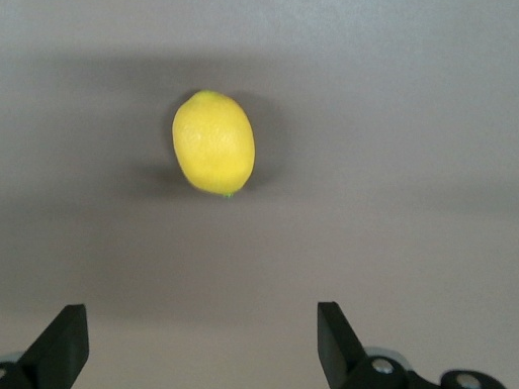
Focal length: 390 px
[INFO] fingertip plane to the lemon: 14.6 centimeters
